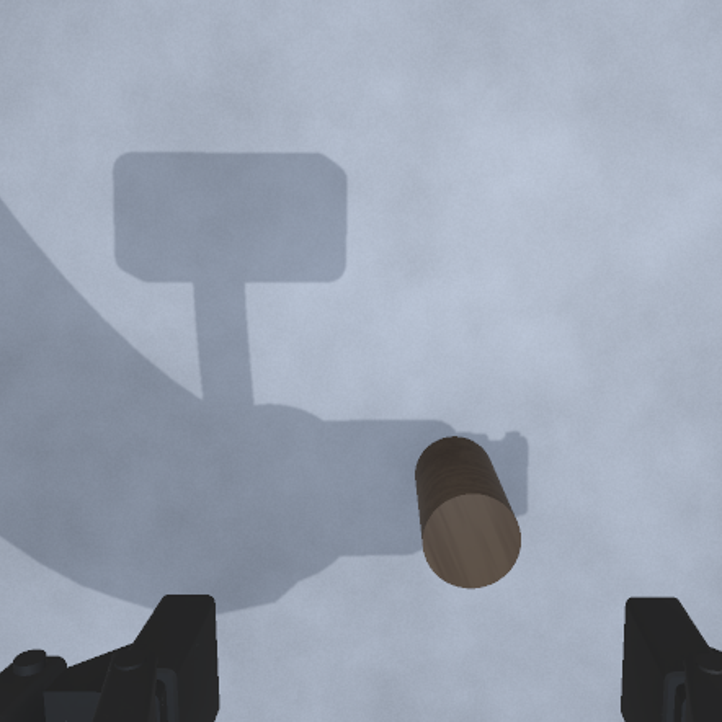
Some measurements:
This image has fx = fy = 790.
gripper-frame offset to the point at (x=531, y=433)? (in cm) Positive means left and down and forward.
[-3.8, -0.4, 12.6]
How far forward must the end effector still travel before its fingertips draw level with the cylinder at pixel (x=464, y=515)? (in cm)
6.7
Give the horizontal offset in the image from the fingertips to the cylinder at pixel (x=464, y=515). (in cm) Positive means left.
-1.2
